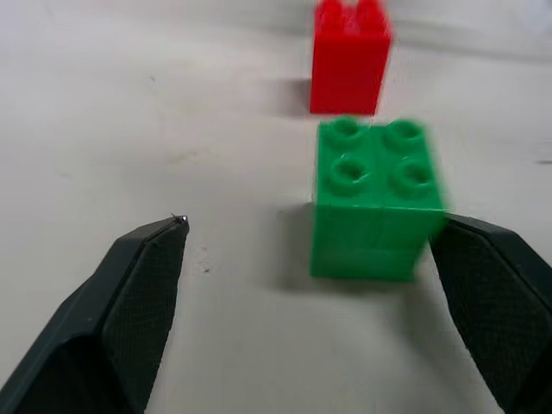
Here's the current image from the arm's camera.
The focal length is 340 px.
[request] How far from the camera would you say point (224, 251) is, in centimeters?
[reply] 11.2 cm
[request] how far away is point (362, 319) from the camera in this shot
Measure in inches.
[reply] 3.8 in
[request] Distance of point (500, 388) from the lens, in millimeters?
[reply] 68 mm
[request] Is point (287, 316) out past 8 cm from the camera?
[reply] yes
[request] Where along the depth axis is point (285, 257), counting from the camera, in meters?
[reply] 0.111 m
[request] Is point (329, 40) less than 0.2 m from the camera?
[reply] yes
